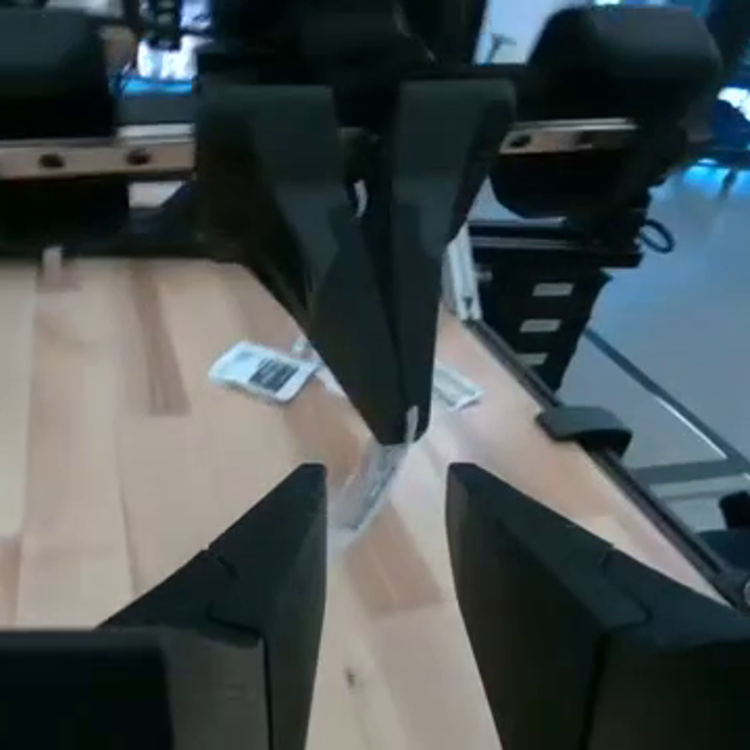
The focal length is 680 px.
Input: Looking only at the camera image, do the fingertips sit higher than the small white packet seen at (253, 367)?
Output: no
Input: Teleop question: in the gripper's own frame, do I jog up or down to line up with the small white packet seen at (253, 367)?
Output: down
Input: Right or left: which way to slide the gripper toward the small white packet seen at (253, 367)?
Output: left
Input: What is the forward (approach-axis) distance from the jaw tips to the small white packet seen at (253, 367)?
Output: 0.322 metres
